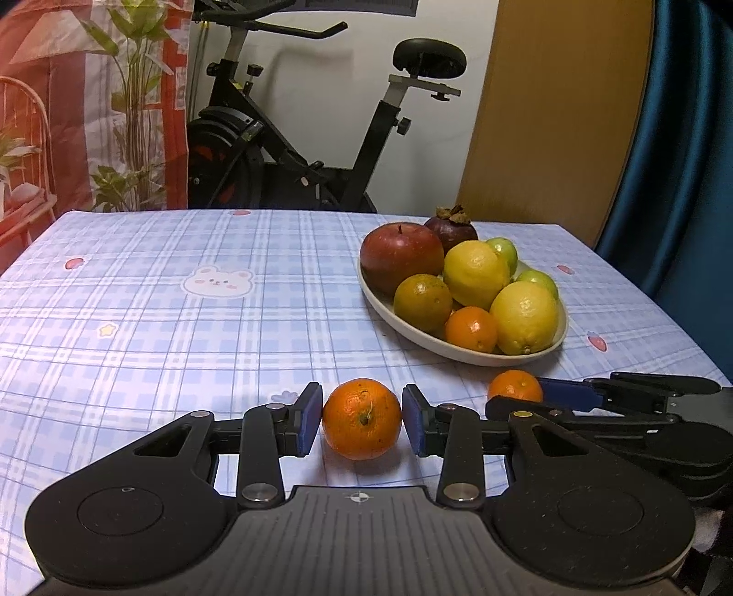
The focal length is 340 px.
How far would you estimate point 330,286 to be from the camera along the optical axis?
304 millimetres

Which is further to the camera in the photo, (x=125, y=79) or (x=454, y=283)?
(x=125, y=79)

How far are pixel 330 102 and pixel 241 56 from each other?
457 millimetres

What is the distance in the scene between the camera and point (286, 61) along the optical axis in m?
1.053

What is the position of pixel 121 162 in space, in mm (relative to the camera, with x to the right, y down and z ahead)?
(-660, -409, 717)

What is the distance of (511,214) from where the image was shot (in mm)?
614

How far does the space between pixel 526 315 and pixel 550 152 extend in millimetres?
484

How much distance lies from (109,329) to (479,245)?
309 mm

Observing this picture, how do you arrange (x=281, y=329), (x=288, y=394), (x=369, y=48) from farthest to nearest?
(x=369, y=48)
(x=281, y=329)
(x=288, y=394)

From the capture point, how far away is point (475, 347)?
22.1cm

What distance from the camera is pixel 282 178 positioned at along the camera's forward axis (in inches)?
41.71

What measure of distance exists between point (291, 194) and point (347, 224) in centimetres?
74.4

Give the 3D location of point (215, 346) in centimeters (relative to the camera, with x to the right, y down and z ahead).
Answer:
(-10.1, 2.6, 22.6)

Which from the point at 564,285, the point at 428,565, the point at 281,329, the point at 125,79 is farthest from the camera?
the point at 125,79

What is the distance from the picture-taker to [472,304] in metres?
0.267

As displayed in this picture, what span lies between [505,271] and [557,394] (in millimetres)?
109

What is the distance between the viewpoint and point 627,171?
47.2cm

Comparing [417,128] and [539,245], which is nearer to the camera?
[539,245]

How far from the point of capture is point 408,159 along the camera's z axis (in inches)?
46.31

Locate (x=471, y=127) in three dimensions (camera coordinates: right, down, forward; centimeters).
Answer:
(40.2, -65.3, 106.0)

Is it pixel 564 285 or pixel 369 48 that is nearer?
pixel 564 285

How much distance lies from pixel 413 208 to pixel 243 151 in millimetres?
671

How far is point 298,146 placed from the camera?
4.068 feet
